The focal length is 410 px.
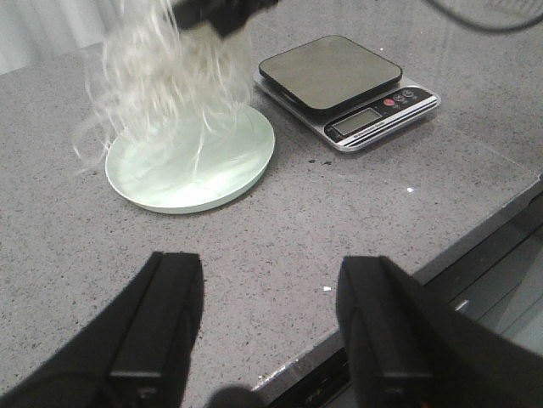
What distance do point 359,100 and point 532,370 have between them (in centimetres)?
43.1

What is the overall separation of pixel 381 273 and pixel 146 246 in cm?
31.7

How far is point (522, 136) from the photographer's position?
17.64 inches

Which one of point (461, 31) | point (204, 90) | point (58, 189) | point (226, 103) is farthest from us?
point (461, 31)

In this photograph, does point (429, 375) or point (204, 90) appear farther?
point (204, 90)

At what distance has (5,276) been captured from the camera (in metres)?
0.373

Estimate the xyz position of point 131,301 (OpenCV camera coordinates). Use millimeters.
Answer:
(-30, 25, 89)

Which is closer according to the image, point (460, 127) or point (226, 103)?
point (226, 103)

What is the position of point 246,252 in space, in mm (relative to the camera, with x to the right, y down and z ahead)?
(-23, 59, 369)

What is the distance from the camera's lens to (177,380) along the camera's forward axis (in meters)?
0.086

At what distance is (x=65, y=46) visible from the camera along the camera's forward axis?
2.350 feet

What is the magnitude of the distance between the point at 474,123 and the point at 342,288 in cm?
42.8

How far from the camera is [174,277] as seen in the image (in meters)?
0.098

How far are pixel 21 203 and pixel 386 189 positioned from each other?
14.85 inches

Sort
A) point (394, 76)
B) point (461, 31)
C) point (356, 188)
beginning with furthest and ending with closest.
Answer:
1. point (461, 31)
2. point (394, 76)
3. point (356, 188)

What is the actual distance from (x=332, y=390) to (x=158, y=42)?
30.8cm

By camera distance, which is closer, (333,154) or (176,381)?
(176,381)

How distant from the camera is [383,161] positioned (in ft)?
1.438

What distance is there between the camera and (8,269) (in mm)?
380

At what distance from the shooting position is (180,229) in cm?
39.5

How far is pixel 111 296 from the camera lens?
350 mm

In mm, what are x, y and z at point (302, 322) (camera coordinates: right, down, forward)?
(23, 104, 318)

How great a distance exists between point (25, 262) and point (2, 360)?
0.094 metres
